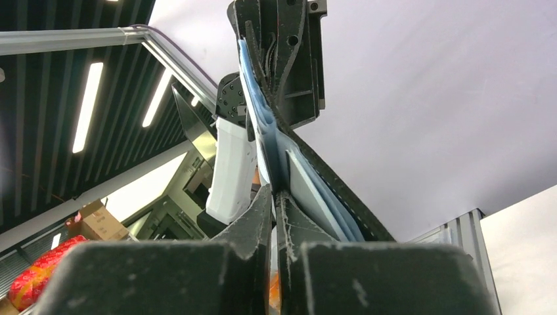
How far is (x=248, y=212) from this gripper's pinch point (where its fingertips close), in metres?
0.047

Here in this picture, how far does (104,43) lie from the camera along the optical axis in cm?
70.2

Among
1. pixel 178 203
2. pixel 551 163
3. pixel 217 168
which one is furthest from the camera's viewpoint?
pixel 178 203

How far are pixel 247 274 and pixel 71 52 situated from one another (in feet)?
8.559

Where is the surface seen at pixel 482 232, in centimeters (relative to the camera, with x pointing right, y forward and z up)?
(39.2, 53.7, -14.2)

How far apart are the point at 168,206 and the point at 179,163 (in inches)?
27.77

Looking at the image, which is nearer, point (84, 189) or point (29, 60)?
point (29, 60)

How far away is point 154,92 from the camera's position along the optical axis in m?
3.176

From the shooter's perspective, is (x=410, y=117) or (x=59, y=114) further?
(x=59, y=114)

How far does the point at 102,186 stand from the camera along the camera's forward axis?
362.8 centimetres

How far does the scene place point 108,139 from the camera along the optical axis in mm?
3124

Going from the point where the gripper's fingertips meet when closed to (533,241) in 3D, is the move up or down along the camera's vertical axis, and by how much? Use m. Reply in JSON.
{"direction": "down", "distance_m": 0.113}

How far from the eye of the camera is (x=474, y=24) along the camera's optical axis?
48.1 cm

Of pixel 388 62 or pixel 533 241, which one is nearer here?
pixel 533 241

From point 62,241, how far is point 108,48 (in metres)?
2.276

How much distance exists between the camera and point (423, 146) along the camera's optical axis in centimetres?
60.3

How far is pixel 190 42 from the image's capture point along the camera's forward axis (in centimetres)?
76.5

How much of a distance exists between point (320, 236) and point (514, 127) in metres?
0.609

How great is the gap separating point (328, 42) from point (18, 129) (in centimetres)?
260.9

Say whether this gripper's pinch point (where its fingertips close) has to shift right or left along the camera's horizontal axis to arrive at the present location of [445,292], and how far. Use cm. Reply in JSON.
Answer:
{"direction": "right", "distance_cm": 2.0}

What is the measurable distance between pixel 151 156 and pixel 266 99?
447.1cm

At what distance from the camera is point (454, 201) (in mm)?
618

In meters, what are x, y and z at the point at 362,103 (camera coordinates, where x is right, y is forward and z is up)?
(0.187, 0.622, 0.121)

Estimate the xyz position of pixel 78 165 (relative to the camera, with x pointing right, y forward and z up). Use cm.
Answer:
(-215.5, 305.6, -7.8)

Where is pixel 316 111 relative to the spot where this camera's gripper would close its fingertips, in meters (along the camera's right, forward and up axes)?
(0.035, 0.095, 0.057)

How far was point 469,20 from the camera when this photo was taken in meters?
0.481

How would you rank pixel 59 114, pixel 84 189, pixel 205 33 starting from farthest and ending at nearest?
pixel 84 189
pixel 59 114
pixel 205 33
